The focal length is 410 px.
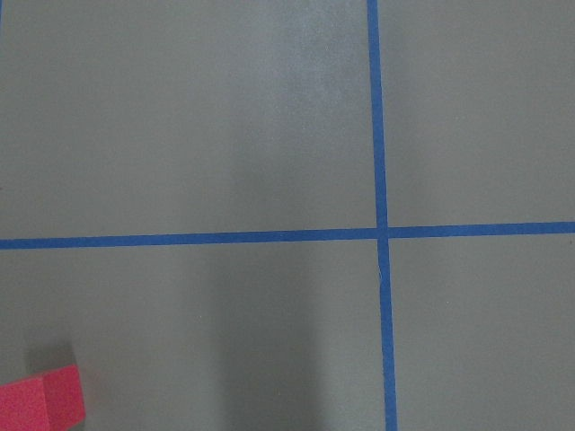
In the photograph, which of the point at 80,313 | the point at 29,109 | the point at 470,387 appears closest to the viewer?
the point at 470,387

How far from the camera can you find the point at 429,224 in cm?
37.7

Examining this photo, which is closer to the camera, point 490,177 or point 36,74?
point 490,177

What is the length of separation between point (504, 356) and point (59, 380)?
393 millimetres

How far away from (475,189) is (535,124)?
0.268ft

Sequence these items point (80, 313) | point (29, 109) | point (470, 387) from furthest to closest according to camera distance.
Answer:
point (29, 109)
point (80, 313)
point (470, 387)

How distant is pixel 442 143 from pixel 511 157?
0.06 metres

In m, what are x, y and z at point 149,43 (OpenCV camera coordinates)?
(-0.141, -0.175, 0.424)

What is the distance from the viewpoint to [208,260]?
15.54 inches

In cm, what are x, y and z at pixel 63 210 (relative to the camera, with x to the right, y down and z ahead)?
(-22.5, -0.3, 41.5)

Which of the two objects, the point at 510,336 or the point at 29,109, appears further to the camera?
the point at 29,109

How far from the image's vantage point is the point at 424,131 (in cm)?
38.7

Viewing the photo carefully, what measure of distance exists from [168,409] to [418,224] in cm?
28.7

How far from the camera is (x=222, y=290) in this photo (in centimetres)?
39.1

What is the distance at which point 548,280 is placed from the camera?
0.36m

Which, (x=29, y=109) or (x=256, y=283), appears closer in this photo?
(x=256, y=283)

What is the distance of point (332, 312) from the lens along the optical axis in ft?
1.24

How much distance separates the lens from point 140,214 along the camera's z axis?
406mm

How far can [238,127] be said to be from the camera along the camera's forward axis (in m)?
0.41

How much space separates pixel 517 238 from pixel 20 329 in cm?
47.8

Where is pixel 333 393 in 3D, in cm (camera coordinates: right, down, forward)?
(4.1, 16.1, 37.1)

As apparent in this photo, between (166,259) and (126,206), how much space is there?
0.218 ft

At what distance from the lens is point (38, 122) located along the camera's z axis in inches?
16.85
